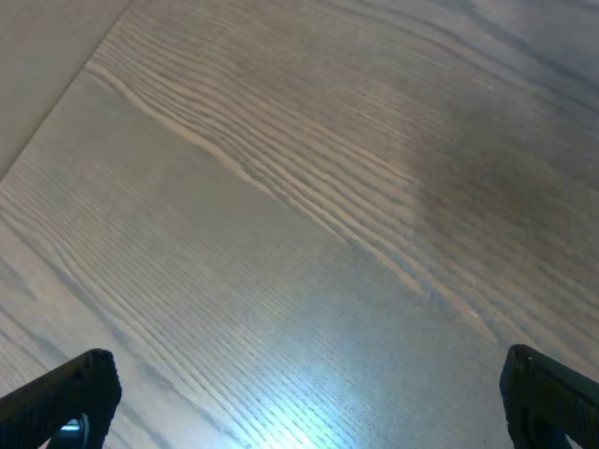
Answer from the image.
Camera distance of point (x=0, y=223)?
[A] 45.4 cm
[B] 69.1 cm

A

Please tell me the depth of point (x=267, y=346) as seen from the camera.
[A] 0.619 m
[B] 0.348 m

B

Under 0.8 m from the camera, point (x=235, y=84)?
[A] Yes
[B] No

A

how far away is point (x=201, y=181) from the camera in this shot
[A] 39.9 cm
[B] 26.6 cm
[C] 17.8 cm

A

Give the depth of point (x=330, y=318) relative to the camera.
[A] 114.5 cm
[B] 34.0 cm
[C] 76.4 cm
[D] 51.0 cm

B

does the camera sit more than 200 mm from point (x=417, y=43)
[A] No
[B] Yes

B

